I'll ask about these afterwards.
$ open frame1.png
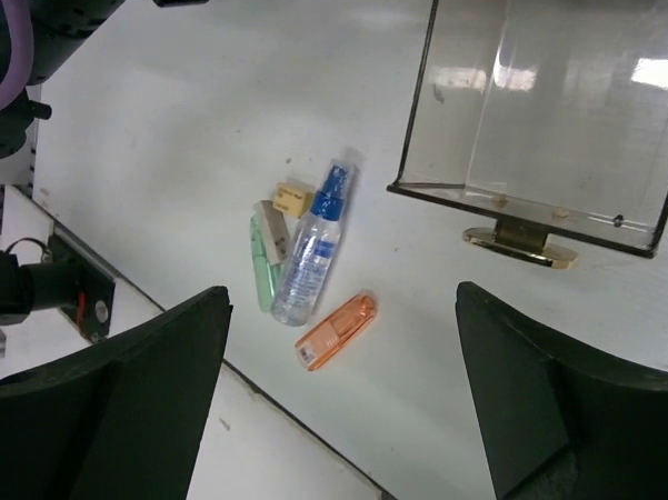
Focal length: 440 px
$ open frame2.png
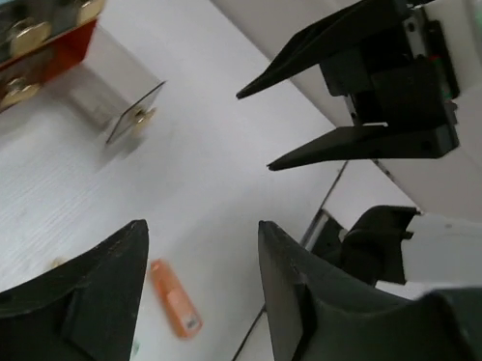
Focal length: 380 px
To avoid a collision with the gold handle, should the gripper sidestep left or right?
Right
